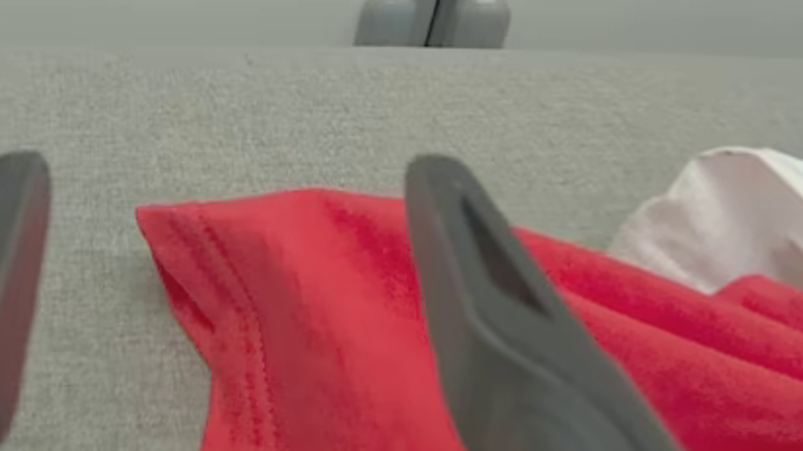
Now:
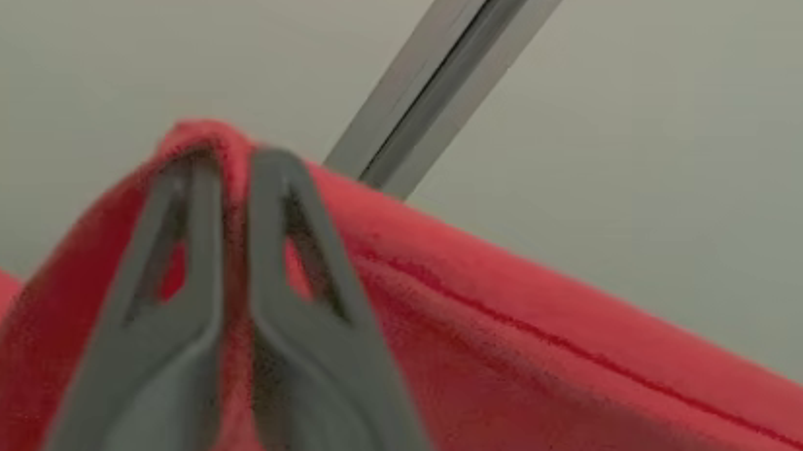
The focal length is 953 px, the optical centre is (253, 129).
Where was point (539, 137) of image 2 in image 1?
out of view
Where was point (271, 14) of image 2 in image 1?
out of view
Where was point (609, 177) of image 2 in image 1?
out of view
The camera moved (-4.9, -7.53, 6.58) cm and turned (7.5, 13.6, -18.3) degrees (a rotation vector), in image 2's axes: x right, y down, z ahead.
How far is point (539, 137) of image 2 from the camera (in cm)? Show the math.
In image 1: out of view, so can't triangulate
Estimated depth ~ 59.2 cm
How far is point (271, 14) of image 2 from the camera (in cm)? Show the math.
In image 1: out of view, so can't triangulate
Estimated depth ~ 52.3 cm
